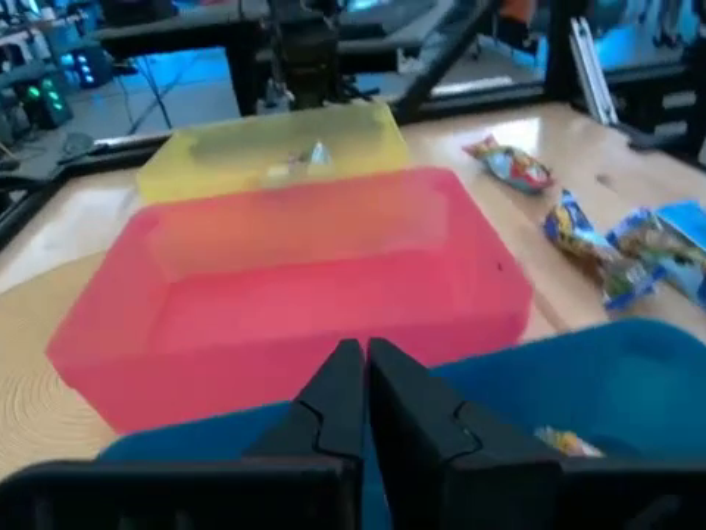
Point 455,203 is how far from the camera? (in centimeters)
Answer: 36.3 centimeters
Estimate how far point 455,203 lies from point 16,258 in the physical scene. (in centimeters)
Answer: 43.9 centimeters
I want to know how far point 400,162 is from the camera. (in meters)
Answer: 0.431 meters
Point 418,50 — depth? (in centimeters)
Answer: 95.9 centimeters
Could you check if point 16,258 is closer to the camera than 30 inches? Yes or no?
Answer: yes
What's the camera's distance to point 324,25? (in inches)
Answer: 24.3 inches
